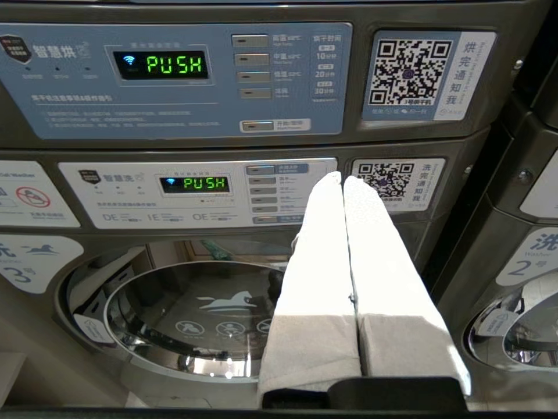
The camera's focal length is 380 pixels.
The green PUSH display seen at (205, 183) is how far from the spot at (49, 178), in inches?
6.3 inches.
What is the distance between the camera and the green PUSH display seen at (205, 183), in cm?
41.5 centimeters.
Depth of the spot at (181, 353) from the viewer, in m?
0.798 meters.
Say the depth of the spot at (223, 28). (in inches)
11.3 inches.
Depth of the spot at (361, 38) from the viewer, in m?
0.297 meters.
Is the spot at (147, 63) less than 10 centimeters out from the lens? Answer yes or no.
No.
